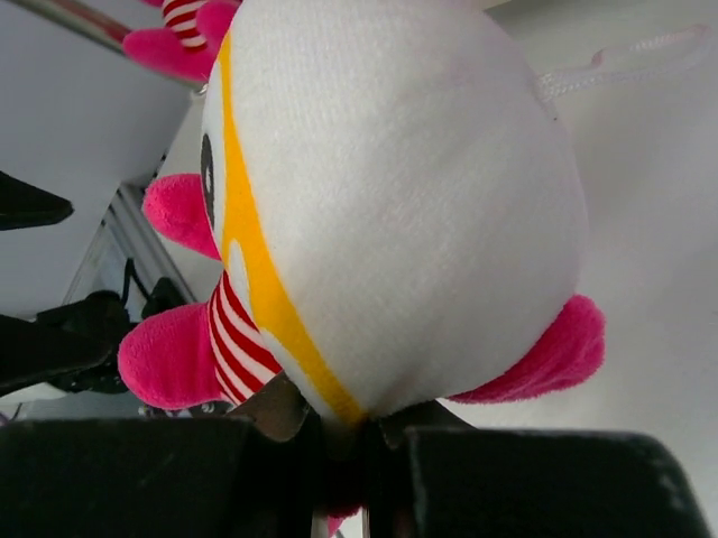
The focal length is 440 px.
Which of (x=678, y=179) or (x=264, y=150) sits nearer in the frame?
(x=264, y=150)

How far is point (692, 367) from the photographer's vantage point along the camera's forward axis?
0.242m

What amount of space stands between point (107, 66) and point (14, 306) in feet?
1.329

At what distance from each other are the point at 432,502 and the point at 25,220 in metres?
0.199

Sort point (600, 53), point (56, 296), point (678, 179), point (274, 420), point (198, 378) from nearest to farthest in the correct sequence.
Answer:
1. point (274, 420)
2. point (198, 378)
3. point (678, 179)
4. point (600, 53)
5. point (56, 296)

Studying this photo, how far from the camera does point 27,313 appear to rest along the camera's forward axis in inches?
27.70

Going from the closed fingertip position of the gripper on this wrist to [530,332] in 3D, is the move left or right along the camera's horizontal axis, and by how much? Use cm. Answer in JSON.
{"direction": "right", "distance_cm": 3.9}

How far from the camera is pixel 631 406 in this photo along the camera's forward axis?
0.843 feet

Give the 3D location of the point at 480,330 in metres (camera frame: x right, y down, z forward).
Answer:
(0.023, 0.011, 0.082)

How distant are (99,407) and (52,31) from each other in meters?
0.482

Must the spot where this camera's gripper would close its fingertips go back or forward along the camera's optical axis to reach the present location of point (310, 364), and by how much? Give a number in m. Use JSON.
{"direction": "back", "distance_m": 0.070}

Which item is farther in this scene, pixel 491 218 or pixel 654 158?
pixel 654 158

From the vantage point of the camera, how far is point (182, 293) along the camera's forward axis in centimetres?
53.9

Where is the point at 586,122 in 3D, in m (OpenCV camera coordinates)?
(0.150, -0.099, 0.287)

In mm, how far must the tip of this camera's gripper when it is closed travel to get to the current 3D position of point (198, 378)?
56

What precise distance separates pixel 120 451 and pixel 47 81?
66.2 centimetres

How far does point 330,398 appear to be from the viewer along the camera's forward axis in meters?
0.082

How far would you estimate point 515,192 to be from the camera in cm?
7.9

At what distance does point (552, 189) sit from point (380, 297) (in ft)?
0.129

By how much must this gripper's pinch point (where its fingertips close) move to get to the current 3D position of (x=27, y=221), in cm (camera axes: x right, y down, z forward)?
(-12.7, -4.0, 2.2)

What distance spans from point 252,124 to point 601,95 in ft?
0.931

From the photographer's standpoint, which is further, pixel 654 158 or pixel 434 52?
pixel 654 158

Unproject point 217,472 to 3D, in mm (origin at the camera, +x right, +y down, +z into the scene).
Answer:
(-10, 14, 32)

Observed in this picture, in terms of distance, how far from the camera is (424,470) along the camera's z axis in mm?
32

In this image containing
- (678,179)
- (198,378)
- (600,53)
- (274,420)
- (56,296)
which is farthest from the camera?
(56,296)

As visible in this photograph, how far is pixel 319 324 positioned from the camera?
76 mm

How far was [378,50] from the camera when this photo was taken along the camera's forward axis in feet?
0.244
